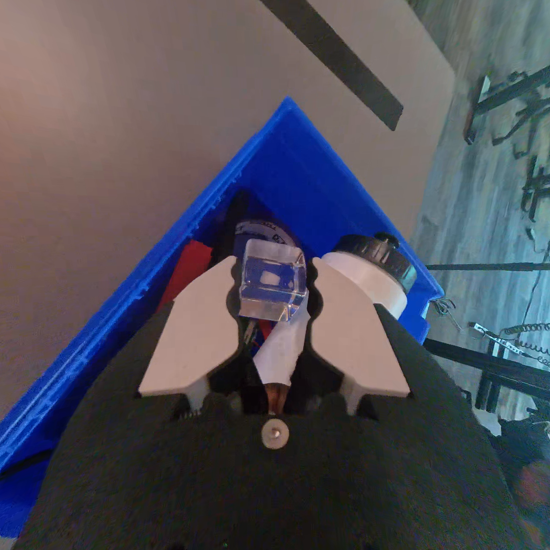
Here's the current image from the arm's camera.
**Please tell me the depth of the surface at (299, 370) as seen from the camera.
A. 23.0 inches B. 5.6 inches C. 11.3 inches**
B

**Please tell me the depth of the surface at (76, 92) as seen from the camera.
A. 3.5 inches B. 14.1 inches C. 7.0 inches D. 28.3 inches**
C

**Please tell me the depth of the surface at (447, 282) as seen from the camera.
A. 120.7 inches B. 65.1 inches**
B

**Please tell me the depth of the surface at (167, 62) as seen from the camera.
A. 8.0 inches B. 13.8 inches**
A

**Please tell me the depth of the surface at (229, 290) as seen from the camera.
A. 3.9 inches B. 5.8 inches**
A

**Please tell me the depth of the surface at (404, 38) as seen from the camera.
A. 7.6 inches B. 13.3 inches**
B

